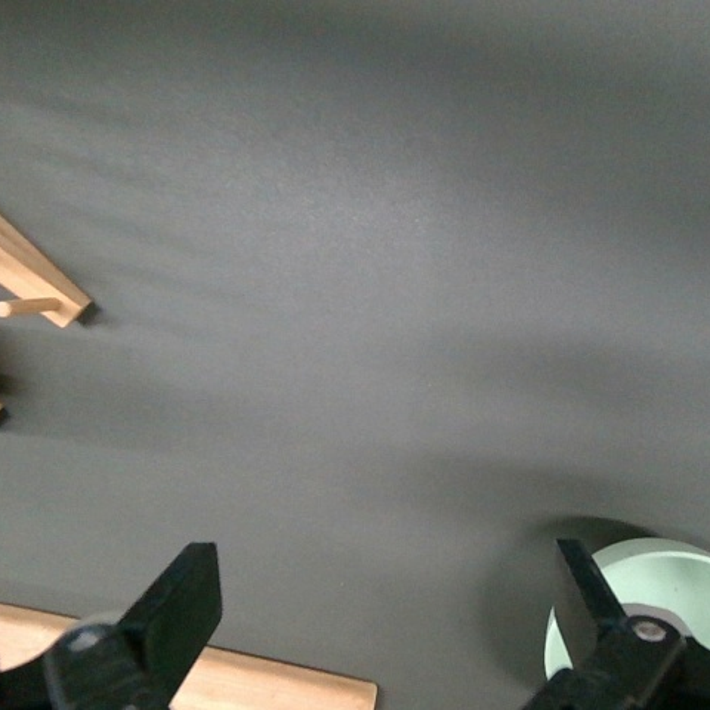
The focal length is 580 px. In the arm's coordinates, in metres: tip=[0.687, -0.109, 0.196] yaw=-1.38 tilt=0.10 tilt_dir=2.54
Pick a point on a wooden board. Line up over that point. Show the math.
Wooden board: at (224, 681)
Where the gripper would land: (430, 409)
Gap right in the picture ≈ -0.147 m
Gap up in the picture ≈ -0.191 m
Picture right, in the arm's axes = (cos(yaw), sin(yaw)) = (cos(-1.38), sin(-1.38)) = (0.190, -0.982)
Picture up, in the arm's axes = (-sin(yaw), cos(yaw)) = (0.982, 0.190)
Move = gap right * picture right + gap up * picture up = -0.147 * (0.190, -0.982) + (-0.191) * (0.982, 0.190) = (-0.215, 0.108) m
Goal = tip + move = (0.687, -0.109) + (-0.215, 0.108) = (0.472, -0.001) m
Length of the move = sqrt((-0.215)^2 + 0.108^2) = 0.241 m
Already lined up (within 0.02 m)? 0.241 >= 0.02, so no
